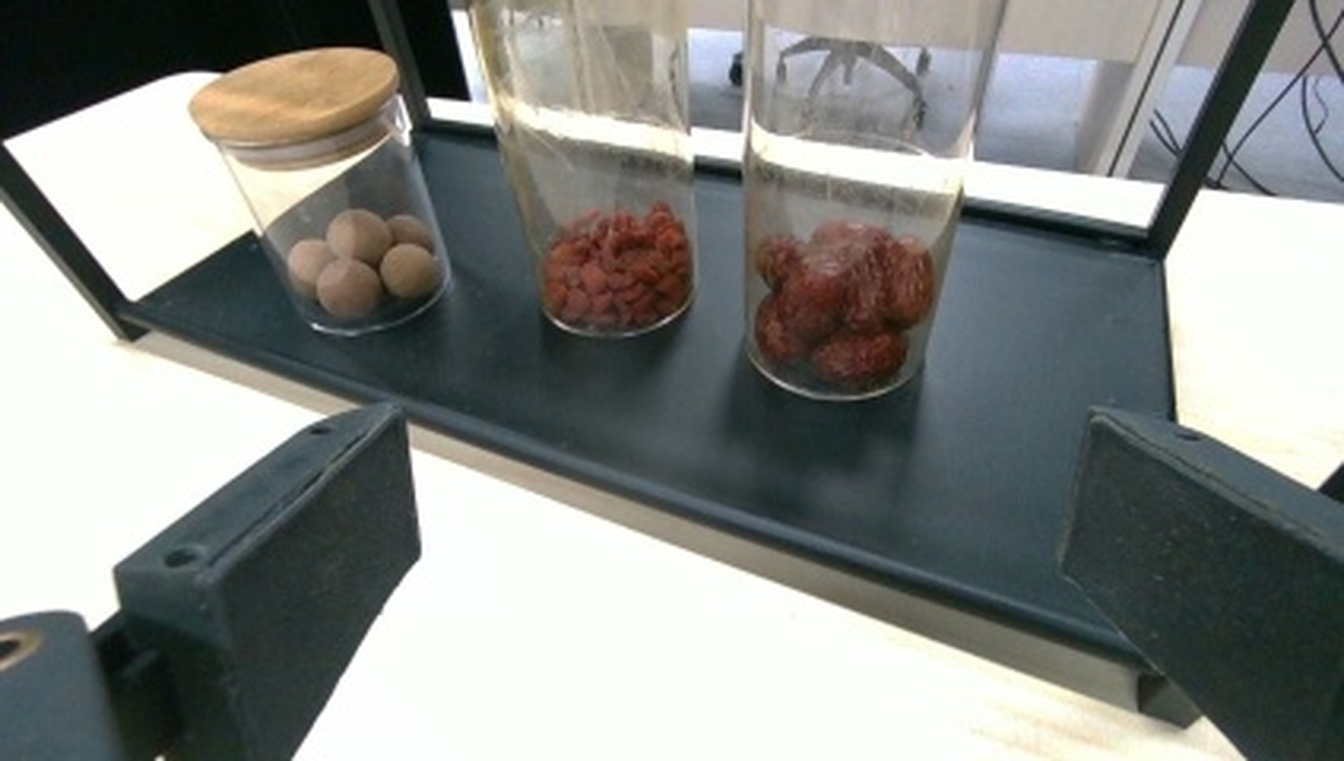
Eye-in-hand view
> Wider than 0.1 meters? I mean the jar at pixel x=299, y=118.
No.
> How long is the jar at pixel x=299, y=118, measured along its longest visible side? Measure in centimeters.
10.3 centimeters.
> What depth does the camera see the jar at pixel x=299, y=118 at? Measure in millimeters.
215 millimeters.
